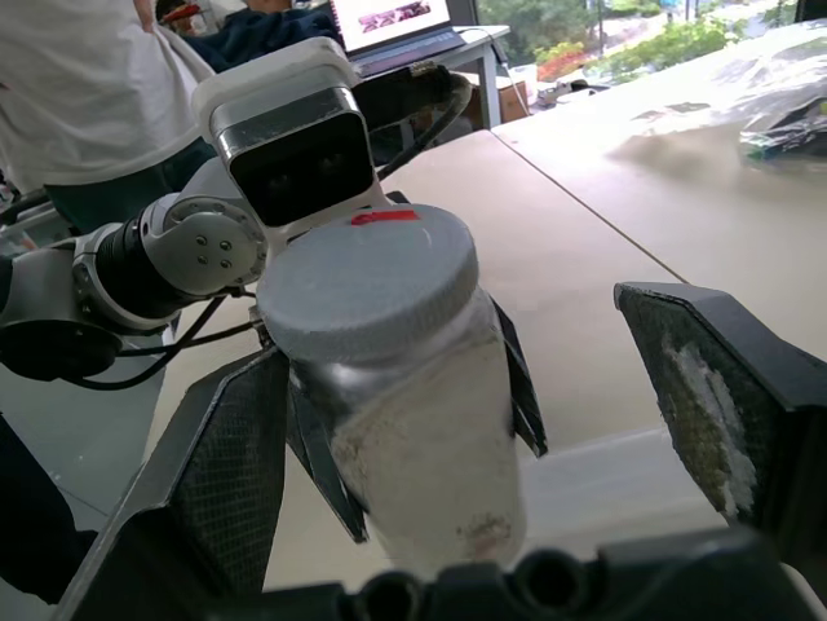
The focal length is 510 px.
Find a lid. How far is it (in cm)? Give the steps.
Pixel: (368, 283)
Edges: (265, 320), (474, 250)
Size in pixels = √((474 − 265)² + (320 − 250)²) = 220 px
Actual size ≈ 4.1 cm
Distance from the camera = focal length × actual size / size in pixels = 510 × 4.1 / 220 = 9.5 cm
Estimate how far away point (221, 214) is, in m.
0.241
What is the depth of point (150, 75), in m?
0.959
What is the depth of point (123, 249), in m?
0.264
